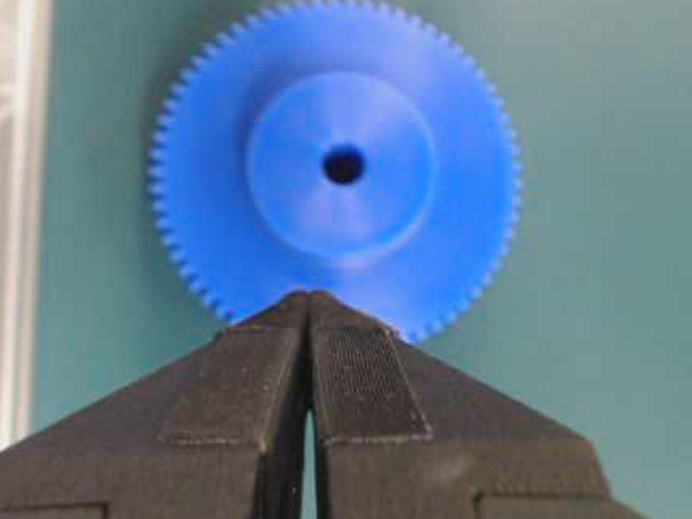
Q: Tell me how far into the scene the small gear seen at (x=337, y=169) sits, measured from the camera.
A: 288 millimeters.
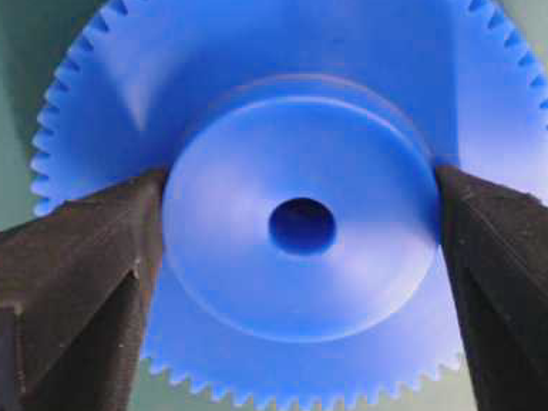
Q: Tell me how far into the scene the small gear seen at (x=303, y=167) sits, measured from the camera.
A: 177 millimeters.
